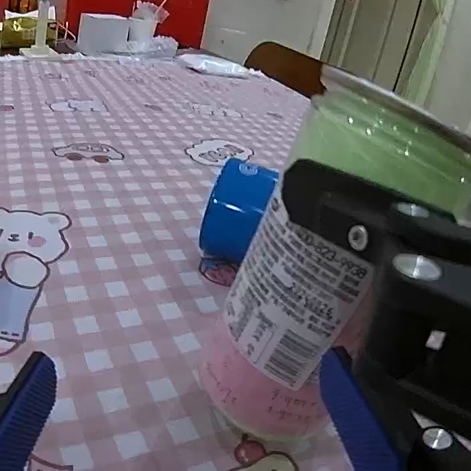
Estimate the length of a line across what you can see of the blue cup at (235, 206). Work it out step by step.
Physical size ~ 6.7 cm
Opposite edges: (213, 261), (253, 163)
Size in the image = sqrt((253 - 213)**2 + (261 - 163)**2) = 106 px
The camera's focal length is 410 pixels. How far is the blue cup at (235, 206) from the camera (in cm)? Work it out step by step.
Distance from the camera = focal length * physical size / size in the image = 410 * 6.7 / 106 = 25.9 cm
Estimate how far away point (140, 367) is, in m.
0.197
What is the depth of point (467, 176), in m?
0.089
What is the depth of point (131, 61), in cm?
80.0
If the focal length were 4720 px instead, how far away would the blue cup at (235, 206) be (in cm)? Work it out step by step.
Distance from the camera = focal length * physical size / size in the image = 4720 * 6.7 / 106 = 298.3 cm
